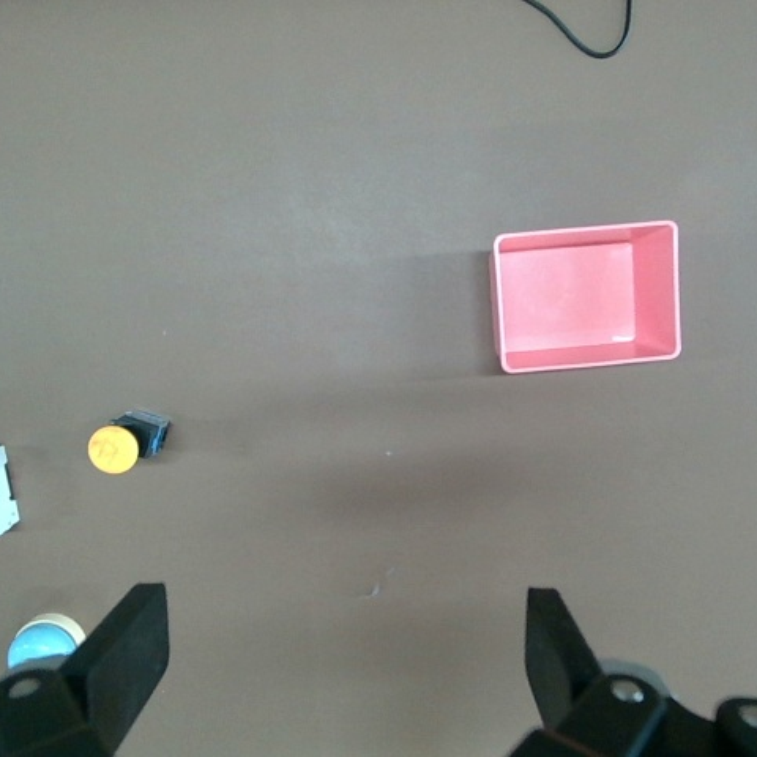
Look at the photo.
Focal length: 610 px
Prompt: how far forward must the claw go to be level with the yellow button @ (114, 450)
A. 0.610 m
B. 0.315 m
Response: B

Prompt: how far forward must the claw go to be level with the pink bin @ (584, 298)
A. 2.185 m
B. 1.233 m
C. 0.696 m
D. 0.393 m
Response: D

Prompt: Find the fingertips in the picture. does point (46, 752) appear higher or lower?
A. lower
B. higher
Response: A

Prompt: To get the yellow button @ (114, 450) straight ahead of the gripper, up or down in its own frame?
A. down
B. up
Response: A

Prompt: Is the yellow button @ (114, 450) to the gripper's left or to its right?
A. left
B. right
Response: A

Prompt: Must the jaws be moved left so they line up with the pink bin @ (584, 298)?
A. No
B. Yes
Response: A

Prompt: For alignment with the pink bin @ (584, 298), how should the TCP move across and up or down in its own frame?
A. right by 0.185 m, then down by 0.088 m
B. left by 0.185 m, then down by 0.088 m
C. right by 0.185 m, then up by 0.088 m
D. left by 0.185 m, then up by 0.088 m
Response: C

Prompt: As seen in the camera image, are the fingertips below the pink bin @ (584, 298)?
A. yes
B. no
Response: A

